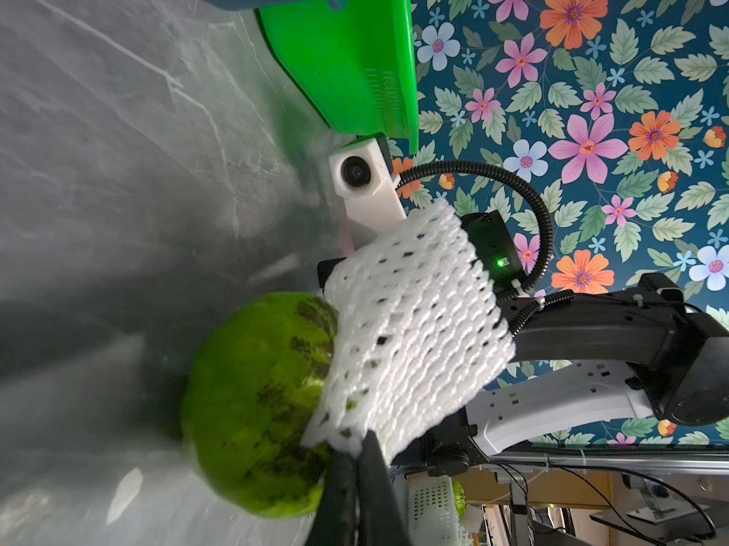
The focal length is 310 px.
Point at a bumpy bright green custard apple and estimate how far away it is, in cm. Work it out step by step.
Position in the image: (265, 357)
Endpoints: (184, 399), (316, 406)
Span in the image = √((316 - 184)² + (406 - 399)²) = 132 px
Actual span ≈ 4.2 cm
Distance from the camera = focal length × actual span / span in the image = 310 × 4.2 / 132 = 9.9 cm
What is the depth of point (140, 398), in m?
0.102
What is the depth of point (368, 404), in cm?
9.1
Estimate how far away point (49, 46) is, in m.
0.083
